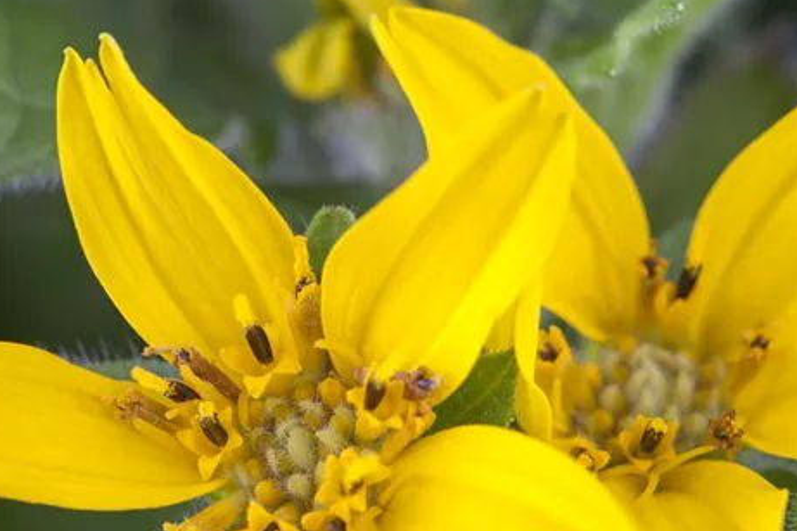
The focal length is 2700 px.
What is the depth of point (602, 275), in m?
0.130
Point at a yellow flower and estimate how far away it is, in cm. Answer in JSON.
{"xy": [279, 417], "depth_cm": 12.5}
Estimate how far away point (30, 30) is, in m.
0.146
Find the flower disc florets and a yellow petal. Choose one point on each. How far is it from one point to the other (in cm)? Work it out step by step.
Flower disc florets: pixel (279, 441), depth ≈ 12.4 cm
Yellow petal: pixel (21, 429), depth ≈ 11.7 cm
Gap in the image plane ≈ 1.1 cm
Depth gap = 12.4 − 11.7 = 0.7 cm
Straight-line distance = √(gap in the image plane² + depth gap²) = √(1.1² + 0.7²) = 1.3 cm
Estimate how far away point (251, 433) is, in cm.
12.5
